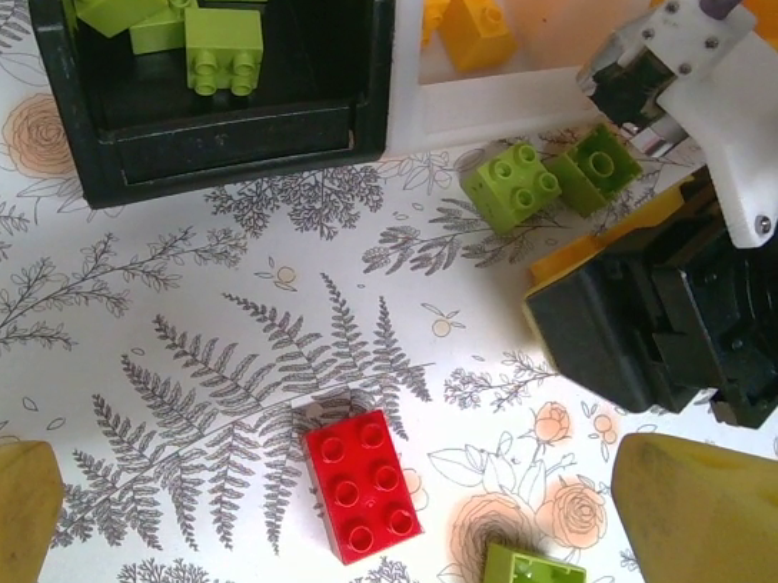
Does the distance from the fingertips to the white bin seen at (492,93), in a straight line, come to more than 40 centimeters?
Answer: no
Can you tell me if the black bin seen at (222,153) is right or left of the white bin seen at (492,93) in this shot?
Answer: left
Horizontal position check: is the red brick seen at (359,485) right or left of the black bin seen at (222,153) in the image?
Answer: right
